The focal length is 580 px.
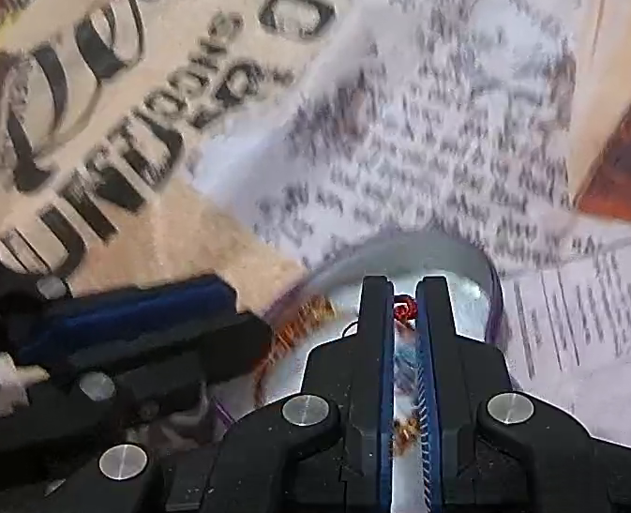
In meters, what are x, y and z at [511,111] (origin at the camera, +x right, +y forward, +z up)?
(0.084, 0.233, 0.061)

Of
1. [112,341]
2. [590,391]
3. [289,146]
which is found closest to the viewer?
[112,341]

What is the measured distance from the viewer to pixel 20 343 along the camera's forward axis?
0.121m

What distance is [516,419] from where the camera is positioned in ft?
0.258

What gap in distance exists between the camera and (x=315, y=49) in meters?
0.271

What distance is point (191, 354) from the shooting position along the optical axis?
5.11 inches

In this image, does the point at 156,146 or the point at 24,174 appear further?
the point at 24,174

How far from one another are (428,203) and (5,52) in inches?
17.39

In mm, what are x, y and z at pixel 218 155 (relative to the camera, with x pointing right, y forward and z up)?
(-41, 240, 42)

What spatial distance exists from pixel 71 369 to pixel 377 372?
0.212 ft

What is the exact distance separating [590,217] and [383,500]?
0.589 feet

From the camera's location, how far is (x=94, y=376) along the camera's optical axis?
0.114m

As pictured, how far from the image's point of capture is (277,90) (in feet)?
0.864

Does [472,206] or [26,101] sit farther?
[26,101]

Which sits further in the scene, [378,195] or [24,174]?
[24,174]

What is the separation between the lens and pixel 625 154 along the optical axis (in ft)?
0.722

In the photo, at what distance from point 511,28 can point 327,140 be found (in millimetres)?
105

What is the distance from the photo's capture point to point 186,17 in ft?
1.006

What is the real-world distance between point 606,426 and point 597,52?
0.558 ft

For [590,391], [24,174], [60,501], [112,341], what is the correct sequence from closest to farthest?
1. [60,501]
2. [112,341]
3. [590,391]
4. [24,174]

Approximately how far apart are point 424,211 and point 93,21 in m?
0.232

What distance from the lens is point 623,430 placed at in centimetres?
16.8

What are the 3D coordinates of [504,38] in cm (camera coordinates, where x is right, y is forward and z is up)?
(8.9, 24.9, 10.2)
